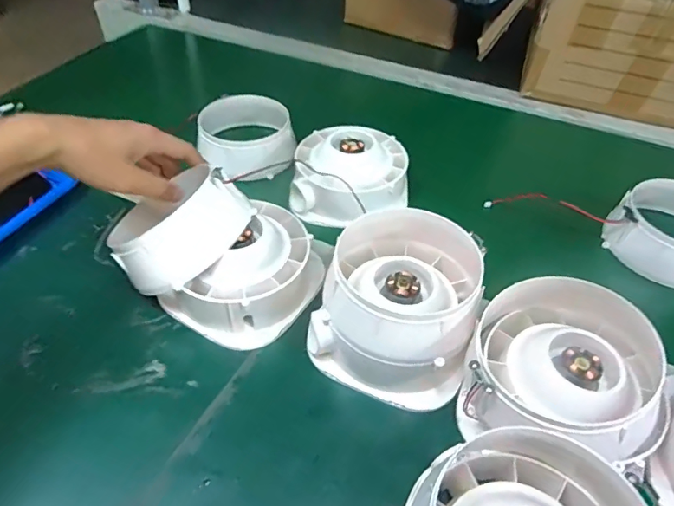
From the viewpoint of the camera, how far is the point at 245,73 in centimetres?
104.5

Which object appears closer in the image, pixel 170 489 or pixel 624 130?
pixel 170 489

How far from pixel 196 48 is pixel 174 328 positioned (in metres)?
0.761

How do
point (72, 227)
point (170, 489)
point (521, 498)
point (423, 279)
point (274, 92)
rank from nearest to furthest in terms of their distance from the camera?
point (521, 498) → point (170, 489) → point (423, 279) → point (72, 227) → point (274, 92)

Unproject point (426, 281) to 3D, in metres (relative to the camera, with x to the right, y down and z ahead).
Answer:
(0.073, 0.023, 0.396)

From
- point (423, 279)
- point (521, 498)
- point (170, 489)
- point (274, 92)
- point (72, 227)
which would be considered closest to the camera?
point (521, 498)

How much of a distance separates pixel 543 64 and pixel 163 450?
68.2 cm

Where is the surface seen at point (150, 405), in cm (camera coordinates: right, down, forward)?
(-14.6, 12.0, 37.8)

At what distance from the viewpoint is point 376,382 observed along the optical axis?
1.297 feet

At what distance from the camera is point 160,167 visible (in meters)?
0.471

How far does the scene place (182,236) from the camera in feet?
1.294

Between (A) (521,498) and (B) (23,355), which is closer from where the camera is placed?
(A) (521,498)

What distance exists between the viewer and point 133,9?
94.1 centimetres

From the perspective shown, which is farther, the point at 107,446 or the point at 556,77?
the point at 556,77

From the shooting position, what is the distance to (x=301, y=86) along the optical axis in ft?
3.452

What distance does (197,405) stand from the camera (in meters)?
0.381

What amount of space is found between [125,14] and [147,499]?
938mm

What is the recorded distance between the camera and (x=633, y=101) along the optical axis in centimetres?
68.5

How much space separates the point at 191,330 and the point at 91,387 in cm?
8.9

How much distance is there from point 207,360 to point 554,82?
61.4cm

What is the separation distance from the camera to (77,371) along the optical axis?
394 millimetres

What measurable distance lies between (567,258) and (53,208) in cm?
68.9

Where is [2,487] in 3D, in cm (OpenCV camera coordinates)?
(-22.5, 15.7, 32.4)
